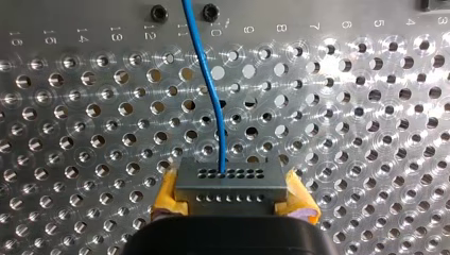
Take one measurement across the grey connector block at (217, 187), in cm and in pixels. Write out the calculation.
Real size ≈ 4.3 cm
Edges: (175, 186), (285, 189)
Size in pixels = sqrt((285 - 175)^2 + (189 - 186)^2) = 110 px
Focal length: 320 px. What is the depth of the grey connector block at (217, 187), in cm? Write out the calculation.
Distance from the camera = focal length * real size / size in pixels = 320 * 4.3 / 110 = 12.5 cm
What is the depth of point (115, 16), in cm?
19.1
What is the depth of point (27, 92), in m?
0.200
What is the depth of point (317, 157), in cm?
21.7
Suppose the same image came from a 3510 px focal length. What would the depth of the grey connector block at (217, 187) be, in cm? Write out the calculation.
Distance from the camera = focal length * real size / size in pixels = 3510 * 4.3 / 110 = 137.2 cm
